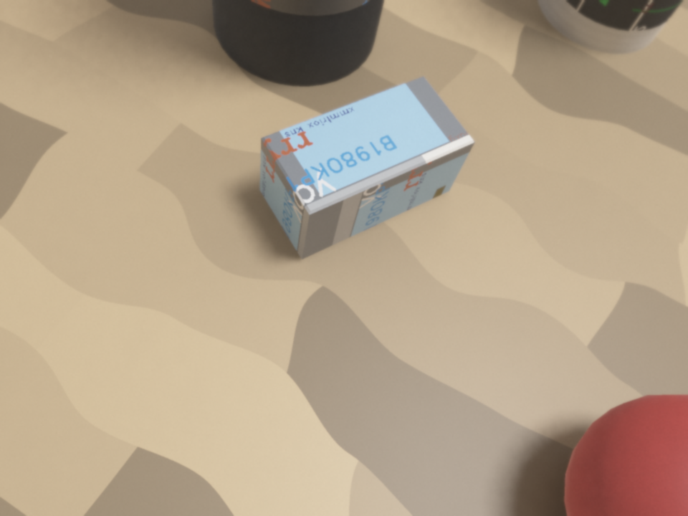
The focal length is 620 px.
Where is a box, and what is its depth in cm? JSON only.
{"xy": [361, 164], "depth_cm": 21.7}
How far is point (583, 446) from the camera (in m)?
0.188
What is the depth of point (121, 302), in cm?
22.0
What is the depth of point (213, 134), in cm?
25.7
